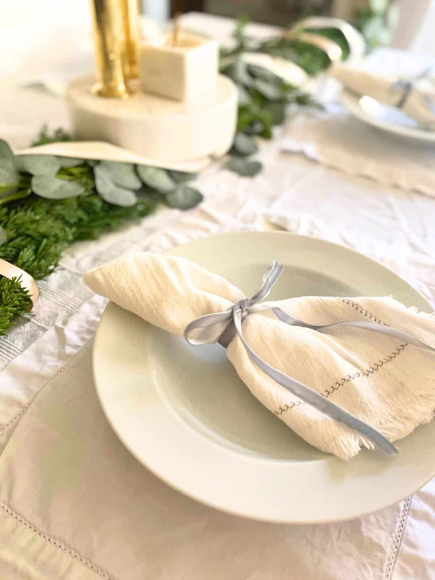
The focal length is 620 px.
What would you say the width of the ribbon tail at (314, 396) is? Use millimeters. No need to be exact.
10mm
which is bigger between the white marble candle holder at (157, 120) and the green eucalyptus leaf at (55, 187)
The white marble candle holder
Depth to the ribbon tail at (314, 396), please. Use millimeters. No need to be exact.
438mm
